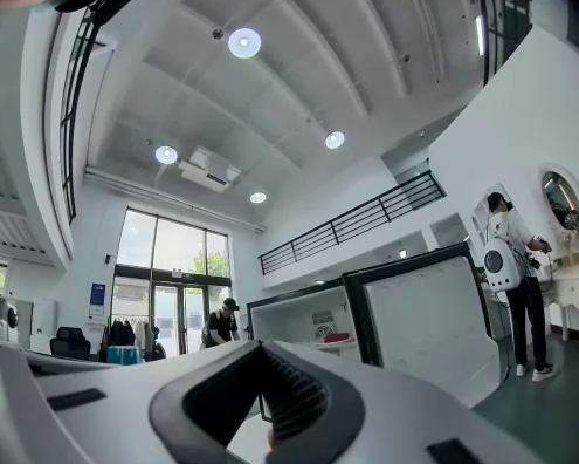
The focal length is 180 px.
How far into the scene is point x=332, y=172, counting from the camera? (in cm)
520 centimeters

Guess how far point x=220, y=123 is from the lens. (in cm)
385 centimeters

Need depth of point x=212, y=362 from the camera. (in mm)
63 millimeters

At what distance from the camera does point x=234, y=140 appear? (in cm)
432 centimeters

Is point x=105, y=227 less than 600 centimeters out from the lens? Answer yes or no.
yes

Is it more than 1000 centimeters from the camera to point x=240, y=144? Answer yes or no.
no

